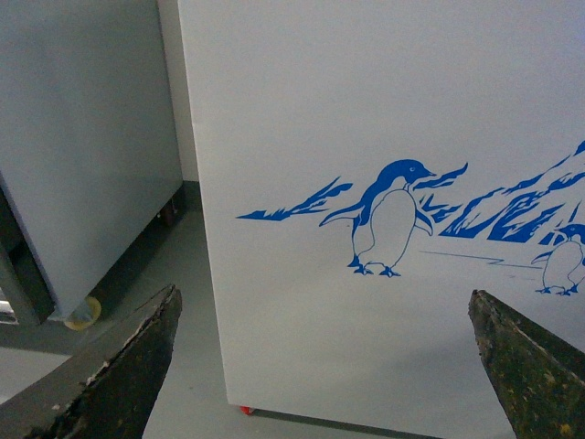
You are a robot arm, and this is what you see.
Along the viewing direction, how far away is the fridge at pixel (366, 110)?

Estimated at 297 mm.

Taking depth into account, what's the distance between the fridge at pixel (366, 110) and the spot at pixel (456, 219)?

Around 131 mm, point to point.

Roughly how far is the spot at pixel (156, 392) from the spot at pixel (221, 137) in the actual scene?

The distance is about 272 mm.

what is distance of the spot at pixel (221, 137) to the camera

Around 329 mm.

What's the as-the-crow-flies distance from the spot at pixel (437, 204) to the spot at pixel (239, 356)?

My estimate is 323 mm.

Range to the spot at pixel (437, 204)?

About 331 mm.

